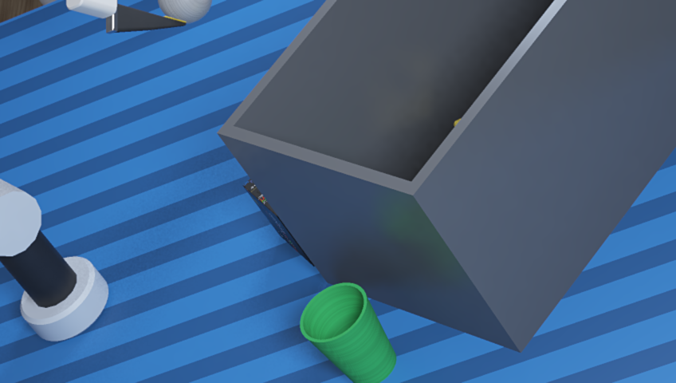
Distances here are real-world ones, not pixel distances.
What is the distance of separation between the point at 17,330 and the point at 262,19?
1.436 ft

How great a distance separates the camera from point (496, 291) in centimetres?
247.2

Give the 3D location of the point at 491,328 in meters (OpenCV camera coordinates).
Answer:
(0.137, 0.122, 2.510)

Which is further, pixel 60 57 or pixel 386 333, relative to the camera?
pixel 60 57

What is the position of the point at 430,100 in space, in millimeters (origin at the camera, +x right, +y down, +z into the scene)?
(90, -88, 2720)

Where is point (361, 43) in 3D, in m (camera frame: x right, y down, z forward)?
(0.022, -0.139, 2.641)

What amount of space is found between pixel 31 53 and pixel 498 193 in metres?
0.908

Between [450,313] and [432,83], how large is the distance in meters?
0.274

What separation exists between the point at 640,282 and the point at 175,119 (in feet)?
2.208

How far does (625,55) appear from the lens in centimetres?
251.9

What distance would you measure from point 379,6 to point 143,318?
405mm

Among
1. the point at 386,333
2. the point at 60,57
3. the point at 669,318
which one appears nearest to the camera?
the point at 669,318

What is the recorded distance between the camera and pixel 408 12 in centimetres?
267.4

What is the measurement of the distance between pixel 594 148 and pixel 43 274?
1.963 ft

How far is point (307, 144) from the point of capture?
8.606 feet

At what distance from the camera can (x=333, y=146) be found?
104.19 inches

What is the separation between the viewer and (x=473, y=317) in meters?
2.518

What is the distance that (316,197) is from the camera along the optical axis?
252.9cm

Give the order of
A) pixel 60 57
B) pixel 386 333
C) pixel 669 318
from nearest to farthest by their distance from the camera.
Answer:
1. pixel 669 318
2. pixel 386 333
3. pixel 60 57

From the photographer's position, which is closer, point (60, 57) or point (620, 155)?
point (620, 155)

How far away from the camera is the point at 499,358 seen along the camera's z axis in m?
2.520

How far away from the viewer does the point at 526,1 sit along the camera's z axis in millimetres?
2780
